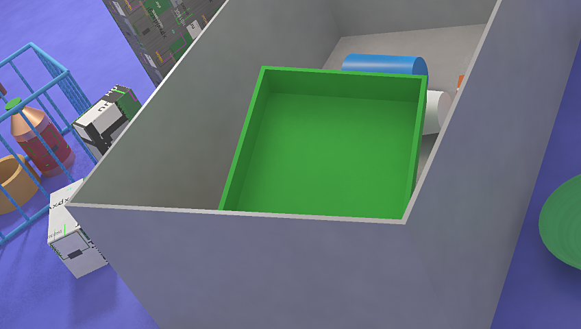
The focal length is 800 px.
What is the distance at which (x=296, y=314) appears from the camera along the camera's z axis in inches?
32.01

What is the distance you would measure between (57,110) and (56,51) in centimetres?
58.9

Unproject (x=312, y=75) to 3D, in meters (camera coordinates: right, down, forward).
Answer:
(0.027, -0.109, 0.979)

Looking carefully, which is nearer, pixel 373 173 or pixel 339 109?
pixel 373 173

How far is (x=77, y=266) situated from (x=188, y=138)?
263mm

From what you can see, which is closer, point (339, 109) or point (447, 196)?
point (447, 196)

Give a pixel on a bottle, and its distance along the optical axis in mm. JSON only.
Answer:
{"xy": [33, 142], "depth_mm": 1323}

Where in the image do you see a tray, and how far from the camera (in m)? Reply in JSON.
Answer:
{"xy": [329, 144], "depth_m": 0.958}

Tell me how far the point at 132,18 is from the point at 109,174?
0.30 meters

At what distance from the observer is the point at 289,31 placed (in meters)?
1.20

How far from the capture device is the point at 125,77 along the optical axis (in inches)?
60.95

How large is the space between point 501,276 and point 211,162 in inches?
16.20

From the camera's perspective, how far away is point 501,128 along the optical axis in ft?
2.69

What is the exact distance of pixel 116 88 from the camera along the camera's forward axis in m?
1.11

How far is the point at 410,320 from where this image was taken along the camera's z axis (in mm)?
730

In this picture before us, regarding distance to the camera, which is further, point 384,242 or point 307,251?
point 307,251

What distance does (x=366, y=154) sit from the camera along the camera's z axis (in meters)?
0.94

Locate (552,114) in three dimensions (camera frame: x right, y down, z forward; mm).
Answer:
(319, -61, 975)

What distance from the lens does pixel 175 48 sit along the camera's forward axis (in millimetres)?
1171
